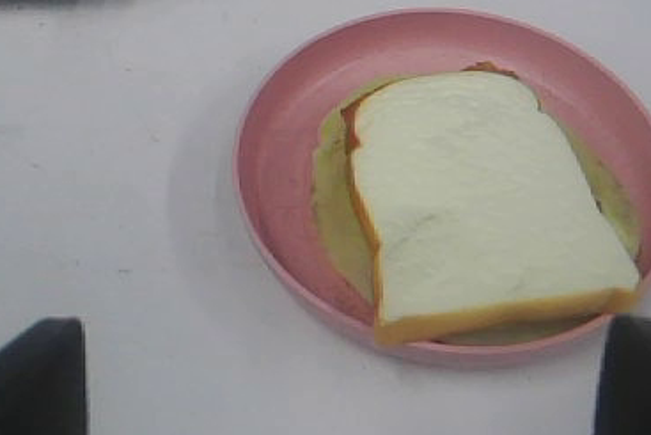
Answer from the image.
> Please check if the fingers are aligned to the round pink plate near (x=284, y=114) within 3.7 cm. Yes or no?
no
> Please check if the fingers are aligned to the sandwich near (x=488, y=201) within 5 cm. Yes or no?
no
